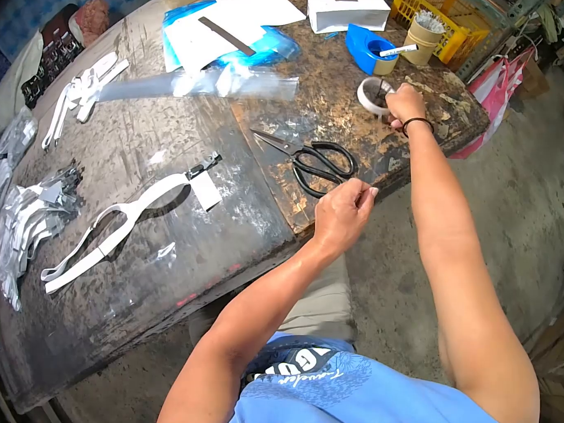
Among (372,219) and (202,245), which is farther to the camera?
(372,219)

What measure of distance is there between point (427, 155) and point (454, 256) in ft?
0.542

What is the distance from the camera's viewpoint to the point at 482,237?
1.152 metres

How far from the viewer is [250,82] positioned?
536 mm

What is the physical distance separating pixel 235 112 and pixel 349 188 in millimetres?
323

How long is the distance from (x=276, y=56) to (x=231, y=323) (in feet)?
1.920

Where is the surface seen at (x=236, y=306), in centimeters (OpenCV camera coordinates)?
(-6.4, 12.8, 32.3)

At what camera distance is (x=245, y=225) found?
461 mm

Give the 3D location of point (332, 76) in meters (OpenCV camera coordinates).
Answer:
(0.106, -0.317, 0.522)

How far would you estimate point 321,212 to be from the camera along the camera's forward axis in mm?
376

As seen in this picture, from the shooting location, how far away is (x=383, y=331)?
3.554ft

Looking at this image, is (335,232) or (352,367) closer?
(352,367)

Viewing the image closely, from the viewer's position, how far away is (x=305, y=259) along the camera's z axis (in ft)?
1.143

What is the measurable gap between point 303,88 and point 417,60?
0.316 metres

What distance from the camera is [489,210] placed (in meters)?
1.152

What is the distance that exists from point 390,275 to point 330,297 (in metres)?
0.770

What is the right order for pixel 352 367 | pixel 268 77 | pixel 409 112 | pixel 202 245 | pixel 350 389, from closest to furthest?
pixel 350 389
pixel 352 367
pixel 409 112
pixel 202 245
pixel 268 77

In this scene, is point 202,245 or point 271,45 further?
point 271,45

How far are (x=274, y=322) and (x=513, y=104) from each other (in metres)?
2.230

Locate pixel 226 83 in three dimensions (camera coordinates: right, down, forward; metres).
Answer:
(-0.143, -0.310, 0.547)

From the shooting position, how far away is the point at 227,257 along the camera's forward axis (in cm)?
44.6

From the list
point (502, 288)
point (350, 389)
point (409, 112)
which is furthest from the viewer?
point (502, 288)

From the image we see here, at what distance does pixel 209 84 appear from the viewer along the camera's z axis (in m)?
0.542
